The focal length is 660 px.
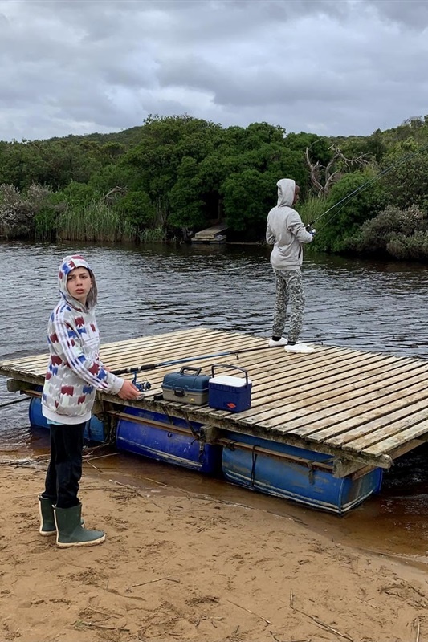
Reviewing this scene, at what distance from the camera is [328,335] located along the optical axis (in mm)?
14539

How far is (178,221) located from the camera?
42219 mm

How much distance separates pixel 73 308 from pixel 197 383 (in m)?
2.58

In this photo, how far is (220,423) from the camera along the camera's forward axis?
6465 mm

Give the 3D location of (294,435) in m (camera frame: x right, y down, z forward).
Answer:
(0.71, 1.02, 5.89)

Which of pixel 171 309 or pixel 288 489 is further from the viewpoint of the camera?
pixel 171 309

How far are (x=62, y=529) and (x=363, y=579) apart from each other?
2108 millimetres

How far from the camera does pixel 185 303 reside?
61.8 ft

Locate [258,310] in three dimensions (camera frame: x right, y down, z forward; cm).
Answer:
(118, -27, 1773)

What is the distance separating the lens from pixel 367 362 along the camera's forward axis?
8.84 meters

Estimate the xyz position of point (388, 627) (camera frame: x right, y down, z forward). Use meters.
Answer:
(1.02, 1.80, 3.89)

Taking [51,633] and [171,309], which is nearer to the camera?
[51,633]

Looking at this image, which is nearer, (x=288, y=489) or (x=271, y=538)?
(x=271, y=538)

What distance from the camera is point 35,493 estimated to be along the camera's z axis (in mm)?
5824

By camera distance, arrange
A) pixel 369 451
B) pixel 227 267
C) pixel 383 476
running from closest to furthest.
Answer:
pixel 369 451 → pixel 383 476 → pixel 227 267

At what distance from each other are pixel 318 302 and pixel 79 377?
15210mm

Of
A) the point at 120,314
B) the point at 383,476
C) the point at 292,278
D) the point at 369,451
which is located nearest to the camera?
the point at 369,451

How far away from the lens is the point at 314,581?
173 inches

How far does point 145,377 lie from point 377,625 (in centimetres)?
459

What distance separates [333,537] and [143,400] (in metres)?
2.56

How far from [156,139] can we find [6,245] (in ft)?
44.3

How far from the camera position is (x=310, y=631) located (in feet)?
12.4

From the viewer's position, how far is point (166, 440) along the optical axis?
719 centimetres
